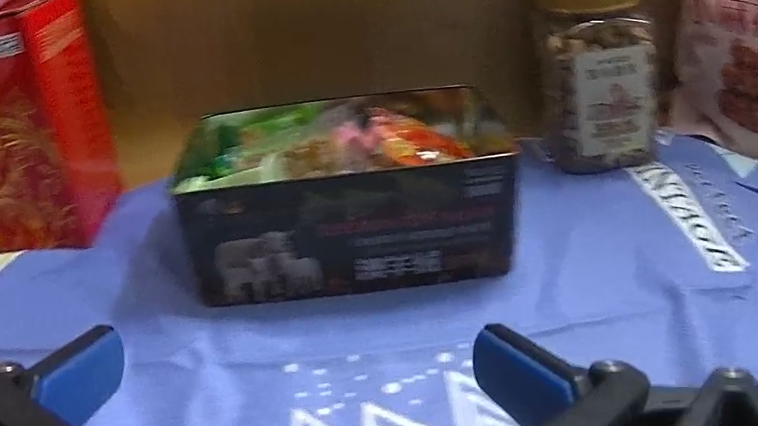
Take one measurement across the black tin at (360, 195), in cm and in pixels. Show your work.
Real span ≈ 19.9 cm
Edge pixels: (179, 219), (515, 175)
Span in pixels = √((515 - 179)² + (219 - 175)²) = 339 px
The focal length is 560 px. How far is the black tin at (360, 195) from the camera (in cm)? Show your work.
Distance = focal length · real span / span in pixels = 560 · 19.9 / 339 = 32.9 cm
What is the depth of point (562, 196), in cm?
40.8
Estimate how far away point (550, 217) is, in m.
0.387
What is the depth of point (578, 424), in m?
0.075
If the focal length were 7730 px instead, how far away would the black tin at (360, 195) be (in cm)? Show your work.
Distance = focal length · real span / span in pixels = 7730 · 19.9 / 339 = 453.8 cm
